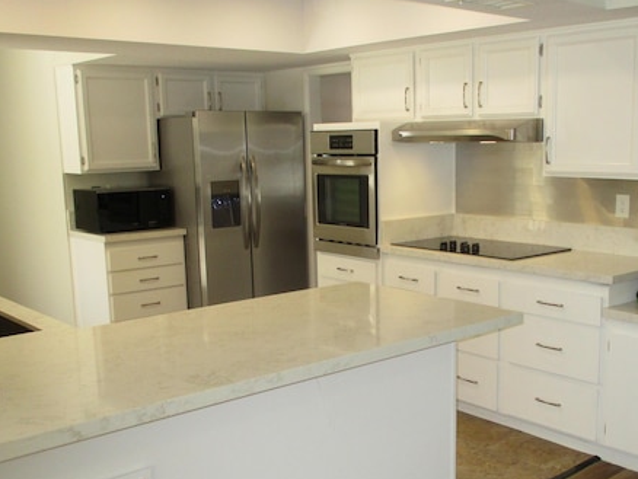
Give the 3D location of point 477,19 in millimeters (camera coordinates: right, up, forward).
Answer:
(783, 1086, 3761)

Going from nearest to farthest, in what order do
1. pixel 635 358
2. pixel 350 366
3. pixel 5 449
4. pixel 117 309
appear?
pixel 5 449 < pixel 350 366 < pixel 635 358 < pixel 117 309

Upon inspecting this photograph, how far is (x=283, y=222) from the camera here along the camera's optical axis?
5718 mm

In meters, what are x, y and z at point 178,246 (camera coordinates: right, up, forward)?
(-1.02, -0.06, 5.60)

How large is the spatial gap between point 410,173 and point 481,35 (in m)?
0.98

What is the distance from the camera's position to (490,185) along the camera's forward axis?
4.73 m

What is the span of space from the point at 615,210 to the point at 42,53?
4247 millimetres

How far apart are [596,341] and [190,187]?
120 inches

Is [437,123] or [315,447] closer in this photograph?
[315,447]

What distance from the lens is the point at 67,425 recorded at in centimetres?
181

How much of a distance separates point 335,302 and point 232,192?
2.55 m

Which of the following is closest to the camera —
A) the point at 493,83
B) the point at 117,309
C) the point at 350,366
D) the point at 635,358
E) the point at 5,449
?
the point at 5,449

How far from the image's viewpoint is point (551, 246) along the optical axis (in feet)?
14.3

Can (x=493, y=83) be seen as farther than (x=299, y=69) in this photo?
No

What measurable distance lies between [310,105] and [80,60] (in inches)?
64.0

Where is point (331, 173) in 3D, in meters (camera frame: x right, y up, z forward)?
(0.08, 0.42, 4.88)

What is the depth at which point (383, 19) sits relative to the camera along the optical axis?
4271 mm

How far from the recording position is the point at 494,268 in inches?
158

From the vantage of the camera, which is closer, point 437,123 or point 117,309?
point 437,123

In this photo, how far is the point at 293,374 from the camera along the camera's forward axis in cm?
218

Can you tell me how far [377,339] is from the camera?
246cm

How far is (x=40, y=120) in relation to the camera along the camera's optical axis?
19.8 feet

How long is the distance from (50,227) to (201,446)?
14.1 ft
